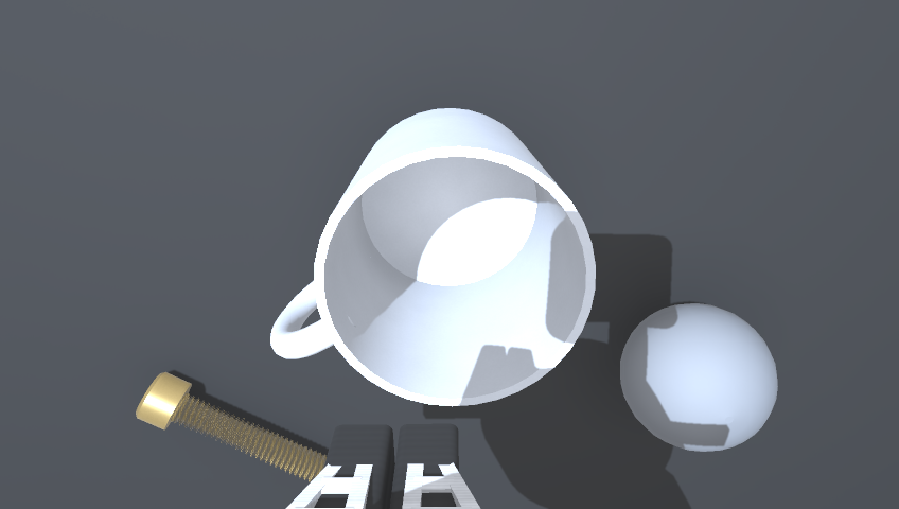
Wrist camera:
Q1. What left/right and up/down correction puts the surface at (726, 162) dead ahead of the jaws? (in inches)
A1. Right 5.4 inches, up 0.3 inches

Q2. How much does the wrist need to advance for the fingertips to be even with the mug seen at (447, 266)? (in inches)
A2. Approximately 7.0 inches

Q3. From the wrist camera view, how far is the ball seen at (699, 376) from the fingertips? (in inches)
A3. Approximately 7.0 inches

Q4. How far off is the bolt seen at (176, 405) from the hand's fingertips? (in inches)
A4. Approximately 8.8 inches

Q5. What is the remaining forward travel for the fingers to reach the surface at (327, 106)? (in inches)
A5. Approximately 7.2 inches

Q6. wrist view, how much up or down to line the jaws with the surface at (327, 106)? (in inches)
A6. Up 1.3 inches

Q7. Give the straight-line distance between the surface at (588, 338) and the tool tip. (in inches)
A7. Approximately 8.5 inches

Q8. quick check: the surface at (327, 106) left or right of the tool tip
A8. Left

